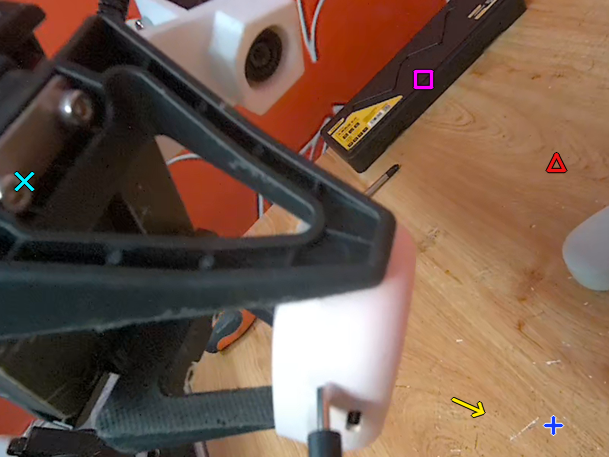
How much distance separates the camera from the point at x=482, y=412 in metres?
Around 0.328 m
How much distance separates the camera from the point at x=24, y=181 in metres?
Around 0.100 m
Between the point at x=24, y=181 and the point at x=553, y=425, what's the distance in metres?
Around 0.305 m
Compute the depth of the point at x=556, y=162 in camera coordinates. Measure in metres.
Around 0.405 m
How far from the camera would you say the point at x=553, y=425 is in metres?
Around 0.297 m
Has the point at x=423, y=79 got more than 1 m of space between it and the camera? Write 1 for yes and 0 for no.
0
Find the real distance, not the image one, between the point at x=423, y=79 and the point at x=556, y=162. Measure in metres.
Around 0.186 m
